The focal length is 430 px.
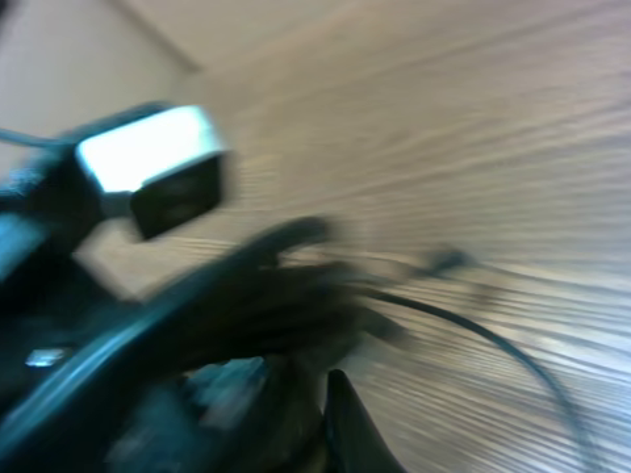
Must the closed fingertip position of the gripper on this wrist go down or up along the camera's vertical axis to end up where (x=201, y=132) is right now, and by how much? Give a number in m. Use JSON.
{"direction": "up", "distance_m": 0.071}

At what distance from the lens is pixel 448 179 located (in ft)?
1.100

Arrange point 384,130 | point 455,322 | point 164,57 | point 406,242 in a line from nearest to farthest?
point 455,322 → point 406,242 → point 384,130 → point 164,57

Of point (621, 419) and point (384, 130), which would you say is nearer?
point (621, 419)

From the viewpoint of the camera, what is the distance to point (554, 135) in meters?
0.290

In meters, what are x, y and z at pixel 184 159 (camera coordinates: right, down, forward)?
(-0.044, -0.026, 0.144)

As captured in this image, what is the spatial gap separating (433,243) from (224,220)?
0.308 metres

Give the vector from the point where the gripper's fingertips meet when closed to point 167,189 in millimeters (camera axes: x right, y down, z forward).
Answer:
(-52, -50, 51)

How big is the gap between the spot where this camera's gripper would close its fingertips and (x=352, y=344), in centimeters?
23.6

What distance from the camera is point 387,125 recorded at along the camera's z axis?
41.4 cm

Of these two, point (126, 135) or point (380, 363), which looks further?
point (380, 363)

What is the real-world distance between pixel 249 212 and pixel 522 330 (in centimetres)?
34.4

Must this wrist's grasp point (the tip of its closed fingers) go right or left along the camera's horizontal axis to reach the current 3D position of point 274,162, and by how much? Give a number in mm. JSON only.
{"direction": "left", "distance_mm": 52}

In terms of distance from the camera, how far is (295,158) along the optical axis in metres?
0.500

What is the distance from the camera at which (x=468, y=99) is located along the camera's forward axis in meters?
0.359

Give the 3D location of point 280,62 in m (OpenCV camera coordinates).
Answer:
(-0.053, -0.267, 0.651)

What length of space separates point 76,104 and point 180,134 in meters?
0.775

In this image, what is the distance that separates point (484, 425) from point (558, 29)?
0.981ft

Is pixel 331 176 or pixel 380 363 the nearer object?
pixel 380 363

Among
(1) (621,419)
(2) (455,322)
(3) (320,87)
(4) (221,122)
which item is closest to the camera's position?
(1) (621,419)

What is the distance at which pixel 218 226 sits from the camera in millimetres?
547

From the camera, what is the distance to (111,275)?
2.390ft

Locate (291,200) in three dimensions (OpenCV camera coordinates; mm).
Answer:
(-26, -40, 466)

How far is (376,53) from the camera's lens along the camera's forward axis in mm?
486

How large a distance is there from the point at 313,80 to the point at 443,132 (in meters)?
0.250

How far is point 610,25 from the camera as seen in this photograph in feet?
0.981

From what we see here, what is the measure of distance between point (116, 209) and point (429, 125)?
0.302 m
